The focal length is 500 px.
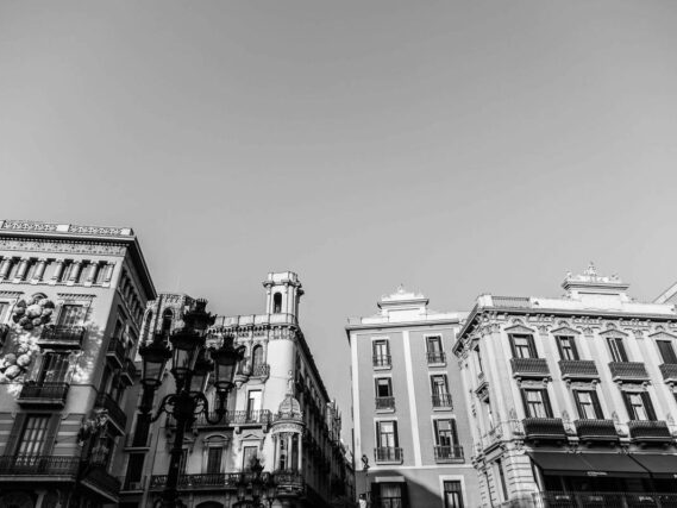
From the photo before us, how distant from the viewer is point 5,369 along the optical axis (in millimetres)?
26567

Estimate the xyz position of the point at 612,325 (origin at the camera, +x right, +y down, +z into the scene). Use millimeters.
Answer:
(16046, 4201, 29738)

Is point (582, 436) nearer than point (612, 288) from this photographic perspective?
Yes

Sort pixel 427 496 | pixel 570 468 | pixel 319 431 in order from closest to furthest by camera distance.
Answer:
pixel 570 468 < pixel 427 496 < pixel 319 431

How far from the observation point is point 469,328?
3087 centimetres

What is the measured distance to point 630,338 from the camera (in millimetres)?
29529

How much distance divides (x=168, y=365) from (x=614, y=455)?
27.5 metres

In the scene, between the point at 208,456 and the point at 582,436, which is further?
the point at 208,456

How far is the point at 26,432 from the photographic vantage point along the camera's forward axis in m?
25.5

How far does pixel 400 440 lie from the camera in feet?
98.2

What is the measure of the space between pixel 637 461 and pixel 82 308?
3096 centimetres

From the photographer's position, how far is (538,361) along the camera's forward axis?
2756 centimetres

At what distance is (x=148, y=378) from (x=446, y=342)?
26232mm

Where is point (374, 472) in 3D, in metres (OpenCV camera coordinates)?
(2.05, 12.68, 28.94)

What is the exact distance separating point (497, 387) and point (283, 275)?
17.6m

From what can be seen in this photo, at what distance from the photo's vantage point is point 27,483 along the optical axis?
2377 cm

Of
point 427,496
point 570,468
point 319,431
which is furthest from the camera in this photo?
point 319,431

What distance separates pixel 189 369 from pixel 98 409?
824 inches

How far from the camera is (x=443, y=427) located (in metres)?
30.4

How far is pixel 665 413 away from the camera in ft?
89.1

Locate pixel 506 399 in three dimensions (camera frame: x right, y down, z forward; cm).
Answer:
(886, 768, 2663)

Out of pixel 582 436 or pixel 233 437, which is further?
pixel 233 437

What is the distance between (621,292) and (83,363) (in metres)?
32.7
